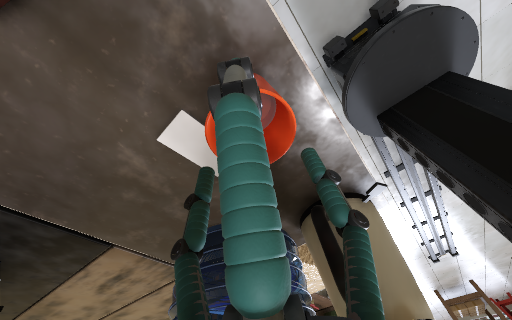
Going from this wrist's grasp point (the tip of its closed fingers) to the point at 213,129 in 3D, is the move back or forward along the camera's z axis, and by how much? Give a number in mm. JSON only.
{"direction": "forward", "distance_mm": 20}

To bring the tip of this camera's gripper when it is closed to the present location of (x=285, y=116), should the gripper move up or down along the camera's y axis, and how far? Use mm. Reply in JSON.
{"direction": "up", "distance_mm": 27}

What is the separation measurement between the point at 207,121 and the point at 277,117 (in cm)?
8.7

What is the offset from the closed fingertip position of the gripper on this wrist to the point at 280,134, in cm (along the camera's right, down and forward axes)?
(2.9, -1.1, 3.5)

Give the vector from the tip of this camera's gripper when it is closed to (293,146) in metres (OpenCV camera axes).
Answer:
(0.060, -0.004, 0.121)

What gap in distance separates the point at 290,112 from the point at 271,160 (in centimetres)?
5.5

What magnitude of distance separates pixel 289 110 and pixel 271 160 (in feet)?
0.186

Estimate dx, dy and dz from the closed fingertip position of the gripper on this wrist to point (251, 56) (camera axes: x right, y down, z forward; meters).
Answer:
(-0.002, -0.097, 0.040)

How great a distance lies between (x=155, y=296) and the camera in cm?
60.9

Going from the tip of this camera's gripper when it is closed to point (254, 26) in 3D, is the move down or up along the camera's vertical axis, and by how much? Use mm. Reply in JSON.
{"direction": "up", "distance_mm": 119}

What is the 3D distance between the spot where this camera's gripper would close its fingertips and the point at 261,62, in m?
0.103

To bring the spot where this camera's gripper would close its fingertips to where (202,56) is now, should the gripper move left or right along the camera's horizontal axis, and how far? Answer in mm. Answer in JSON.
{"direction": "left", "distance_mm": 54}

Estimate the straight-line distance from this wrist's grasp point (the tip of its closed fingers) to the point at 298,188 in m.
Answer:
0.211

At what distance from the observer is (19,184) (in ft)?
0.962

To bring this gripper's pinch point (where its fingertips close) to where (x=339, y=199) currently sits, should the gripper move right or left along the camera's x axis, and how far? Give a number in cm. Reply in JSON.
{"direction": "right", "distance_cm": 6.4}

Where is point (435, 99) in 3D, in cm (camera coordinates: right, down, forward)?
(58.7, -19.8, 63.9)

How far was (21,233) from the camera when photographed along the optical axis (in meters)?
0.364

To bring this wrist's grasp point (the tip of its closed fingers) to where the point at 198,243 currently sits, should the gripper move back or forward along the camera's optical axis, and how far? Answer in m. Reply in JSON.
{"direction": "back", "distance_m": 0.038}

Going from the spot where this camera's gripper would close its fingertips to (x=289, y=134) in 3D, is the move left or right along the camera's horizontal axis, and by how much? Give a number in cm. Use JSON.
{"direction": "right", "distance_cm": 3.6}

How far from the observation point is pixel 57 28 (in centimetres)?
18.5
